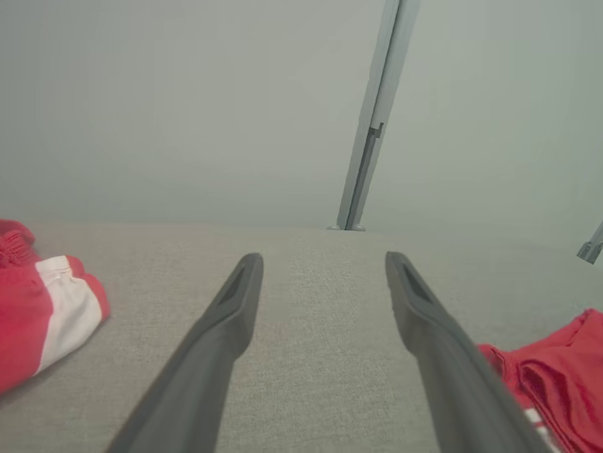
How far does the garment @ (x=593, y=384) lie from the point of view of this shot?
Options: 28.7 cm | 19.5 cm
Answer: 19.5 cm
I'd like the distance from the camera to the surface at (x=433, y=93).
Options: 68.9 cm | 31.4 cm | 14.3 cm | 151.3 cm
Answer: 68.9 cm
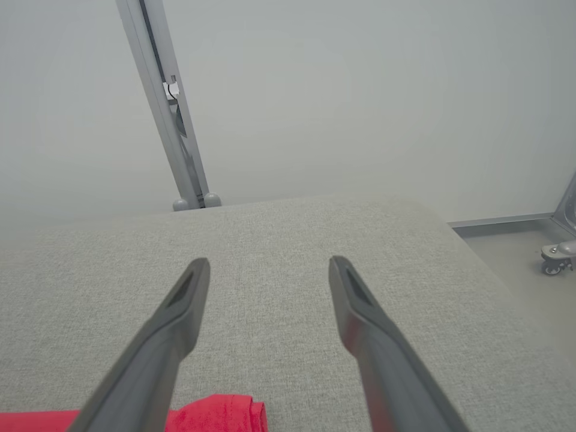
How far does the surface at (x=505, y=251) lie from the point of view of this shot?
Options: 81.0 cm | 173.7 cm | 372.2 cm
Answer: 81.0 cm
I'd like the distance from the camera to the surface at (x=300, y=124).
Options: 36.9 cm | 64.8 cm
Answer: 64.8 cm
